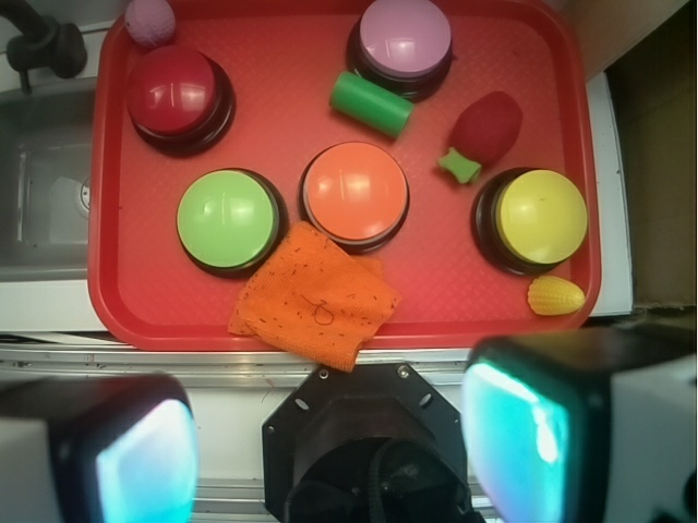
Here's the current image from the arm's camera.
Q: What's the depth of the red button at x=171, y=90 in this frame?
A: 10.6 in
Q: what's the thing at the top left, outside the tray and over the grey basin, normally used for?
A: dispensing water
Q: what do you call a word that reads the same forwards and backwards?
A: a palindrome
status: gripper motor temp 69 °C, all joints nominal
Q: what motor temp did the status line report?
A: The gripper motor temp was reported as 69 °C.
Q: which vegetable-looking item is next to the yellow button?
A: the toy corn cob
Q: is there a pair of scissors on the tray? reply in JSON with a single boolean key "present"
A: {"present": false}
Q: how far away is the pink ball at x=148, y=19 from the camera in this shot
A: 10.9 in
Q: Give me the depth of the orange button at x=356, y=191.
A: 10.6 in
